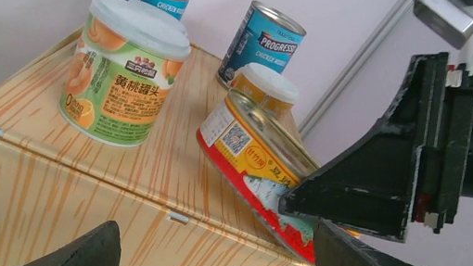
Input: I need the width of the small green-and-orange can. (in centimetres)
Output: 7.1 cm
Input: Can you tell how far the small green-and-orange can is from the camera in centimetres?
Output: 24.2 cm
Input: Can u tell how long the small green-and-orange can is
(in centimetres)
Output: 11.1 cm
